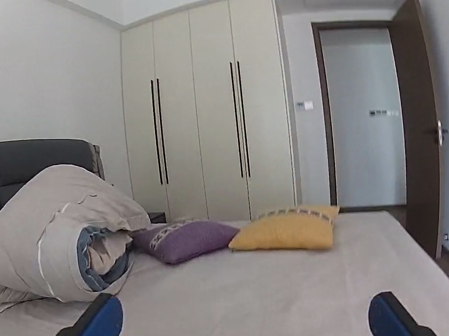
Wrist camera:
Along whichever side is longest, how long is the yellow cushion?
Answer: about 0.40 m
